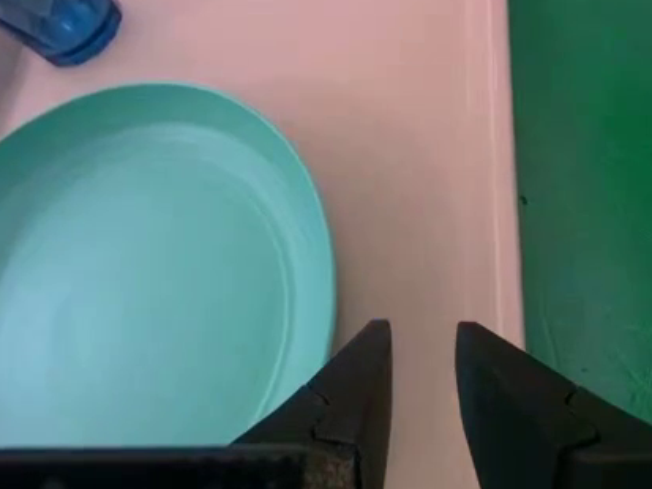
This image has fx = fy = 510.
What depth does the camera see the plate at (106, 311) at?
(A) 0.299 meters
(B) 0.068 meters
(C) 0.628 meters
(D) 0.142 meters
(A) 0.299 meters

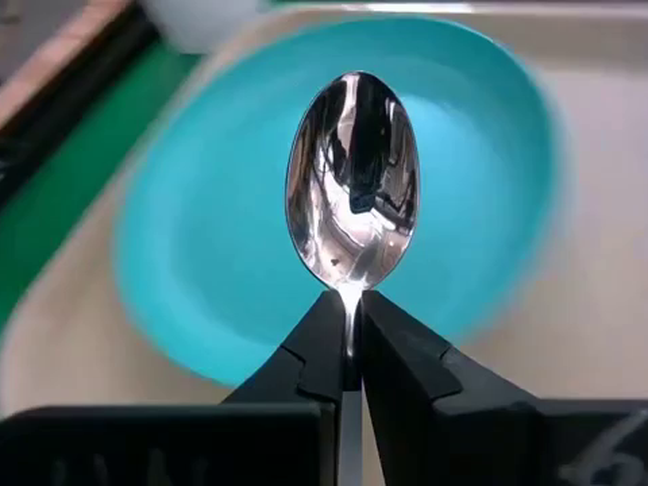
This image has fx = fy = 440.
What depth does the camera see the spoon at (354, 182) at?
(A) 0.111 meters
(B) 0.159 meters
(A) 0.111 meters

